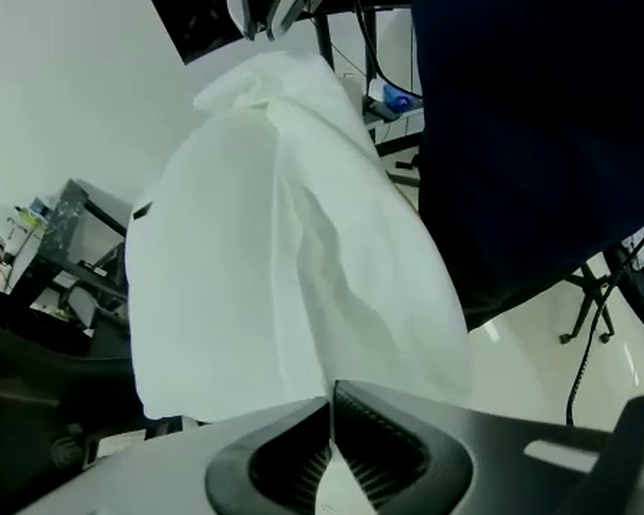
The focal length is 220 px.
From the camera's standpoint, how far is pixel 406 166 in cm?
149.1

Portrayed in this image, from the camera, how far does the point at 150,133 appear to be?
33.54 inches

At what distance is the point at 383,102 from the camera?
2.689 feet

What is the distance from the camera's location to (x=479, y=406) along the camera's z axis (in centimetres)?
73.3

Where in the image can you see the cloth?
(283, 248)

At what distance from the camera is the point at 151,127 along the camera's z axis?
836mm
